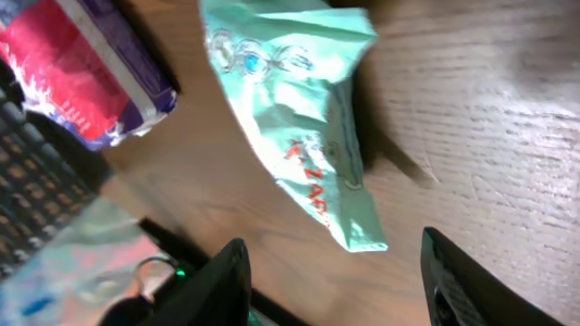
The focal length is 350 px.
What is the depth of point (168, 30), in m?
0.202
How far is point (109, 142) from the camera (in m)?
0.228
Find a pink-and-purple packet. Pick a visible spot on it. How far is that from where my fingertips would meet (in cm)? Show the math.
Where the fingertips would meet: at (323, 261), depth: about 9.5 cm
Pink-and-purple packet: at (56, 28), depth: about 19.3 cm
Forward = object depth - fingertip depth = 19.3 - 9.5 = 9.8 cm
Right of the fingertips: about -14.8 cm
Down from the fingertips: about -9.2 cm
Straight-line distance = sqrt(forward^2 + right^2 + down^2) = sqrt(9.8^2 + (-14.8)^2 + (-9.2)^2) = 20.0 cm
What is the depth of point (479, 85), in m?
0.108
